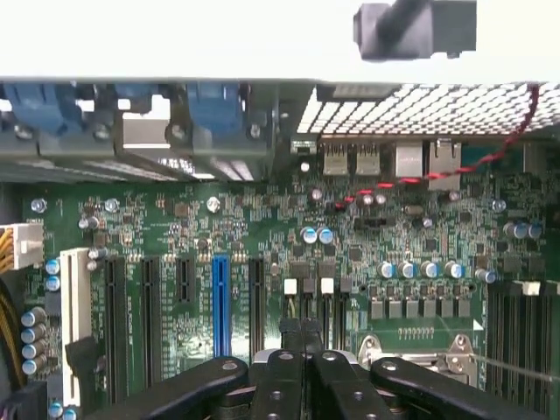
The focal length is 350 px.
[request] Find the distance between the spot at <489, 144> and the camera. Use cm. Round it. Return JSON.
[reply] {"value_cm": 18}
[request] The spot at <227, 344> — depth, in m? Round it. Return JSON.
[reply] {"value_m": 0.20}
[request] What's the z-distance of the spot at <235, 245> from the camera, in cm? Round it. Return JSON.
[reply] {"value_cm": 20}
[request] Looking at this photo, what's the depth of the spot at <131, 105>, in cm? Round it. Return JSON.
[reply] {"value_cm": 9}
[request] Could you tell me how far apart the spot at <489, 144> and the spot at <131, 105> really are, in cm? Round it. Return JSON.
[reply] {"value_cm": 18}
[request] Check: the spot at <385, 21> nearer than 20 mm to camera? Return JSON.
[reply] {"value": false}
